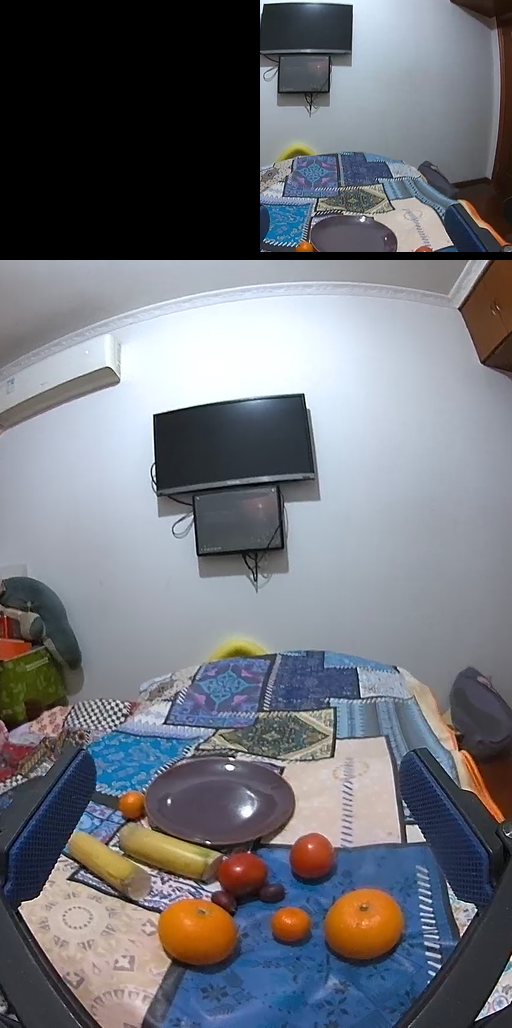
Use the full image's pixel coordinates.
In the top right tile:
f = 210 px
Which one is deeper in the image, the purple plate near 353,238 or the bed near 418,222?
the bed
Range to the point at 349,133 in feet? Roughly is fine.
6 feet
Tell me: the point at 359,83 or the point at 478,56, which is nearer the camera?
the point at 359,83
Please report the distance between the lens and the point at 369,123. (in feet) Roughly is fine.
6 feet
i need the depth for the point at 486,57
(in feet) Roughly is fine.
7 feet
